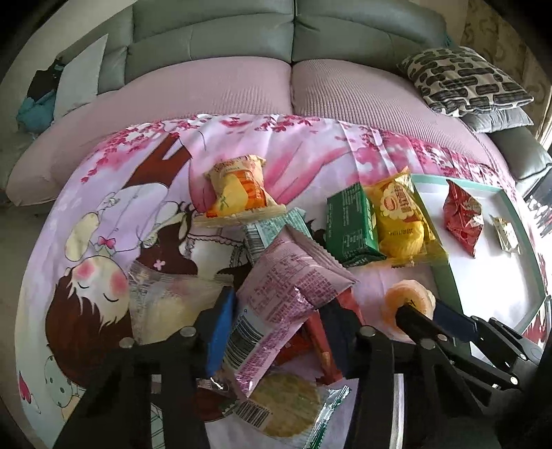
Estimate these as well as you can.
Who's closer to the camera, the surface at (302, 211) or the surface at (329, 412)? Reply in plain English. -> That would be the surface at (329, 412).
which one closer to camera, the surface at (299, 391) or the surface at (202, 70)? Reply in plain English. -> Looks like the surface at (299, 391).
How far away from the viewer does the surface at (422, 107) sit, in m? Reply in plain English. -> 0.360 m or so.
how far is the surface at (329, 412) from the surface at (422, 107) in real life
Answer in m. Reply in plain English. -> roughly 0.616 m
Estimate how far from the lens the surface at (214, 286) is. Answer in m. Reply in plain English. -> Roughly 0.154 m.
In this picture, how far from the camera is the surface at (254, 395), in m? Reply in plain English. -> Close to 0.111 m.
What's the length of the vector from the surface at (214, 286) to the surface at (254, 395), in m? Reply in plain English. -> Best guess: 0.086 m.
